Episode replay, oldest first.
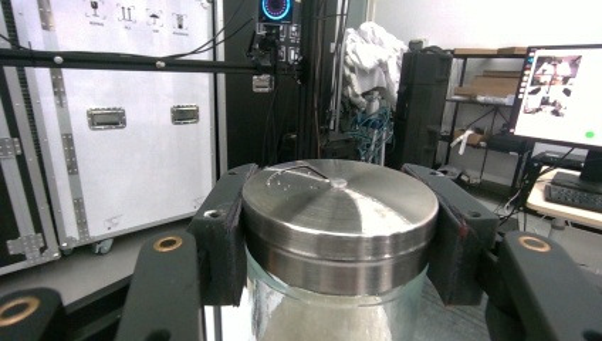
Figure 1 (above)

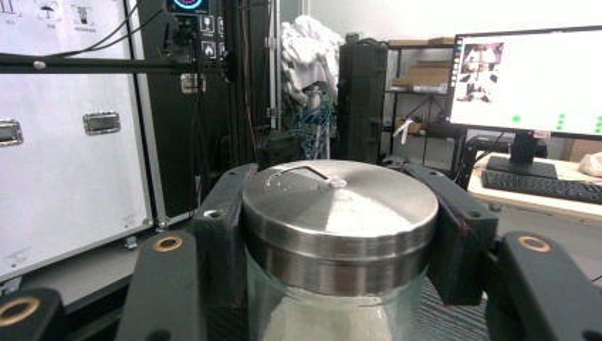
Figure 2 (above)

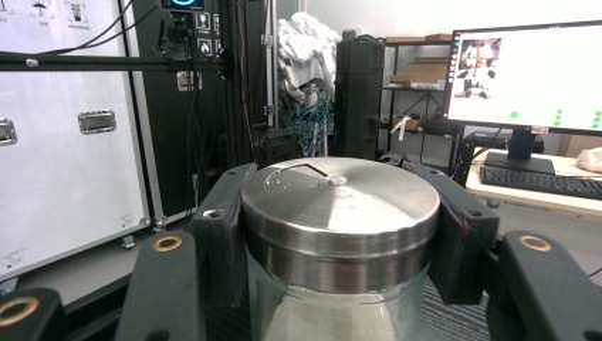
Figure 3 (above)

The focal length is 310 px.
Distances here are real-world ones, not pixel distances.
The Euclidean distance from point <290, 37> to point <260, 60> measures 0.45 m.
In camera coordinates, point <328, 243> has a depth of 0.06 m.
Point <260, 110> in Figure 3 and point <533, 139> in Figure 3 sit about 1.67 m from each other.
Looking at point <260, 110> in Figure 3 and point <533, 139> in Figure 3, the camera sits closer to point <533, 139> in Figure 3.
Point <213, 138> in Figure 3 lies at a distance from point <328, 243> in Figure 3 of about 2.00 m.
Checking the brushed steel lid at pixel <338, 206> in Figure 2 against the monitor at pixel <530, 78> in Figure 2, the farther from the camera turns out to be the monitor.
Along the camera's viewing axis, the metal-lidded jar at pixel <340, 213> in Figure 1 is 0.07 m out.
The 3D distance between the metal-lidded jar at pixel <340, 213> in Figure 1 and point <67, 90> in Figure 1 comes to 1.73 m.
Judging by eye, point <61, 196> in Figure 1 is 1.47 m from the camera.
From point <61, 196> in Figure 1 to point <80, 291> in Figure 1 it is 0.46 m.
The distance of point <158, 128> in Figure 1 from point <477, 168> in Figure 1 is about 2.72 m.
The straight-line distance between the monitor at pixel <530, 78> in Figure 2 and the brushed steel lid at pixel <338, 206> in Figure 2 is 1.32 m.
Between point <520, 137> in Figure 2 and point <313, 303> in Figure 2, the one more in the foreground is point <313, 303> in Figure 2.
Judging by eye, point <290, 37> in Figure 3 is 2.52 m from the camera.
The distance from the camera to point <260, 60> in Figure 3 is 2.23 m.
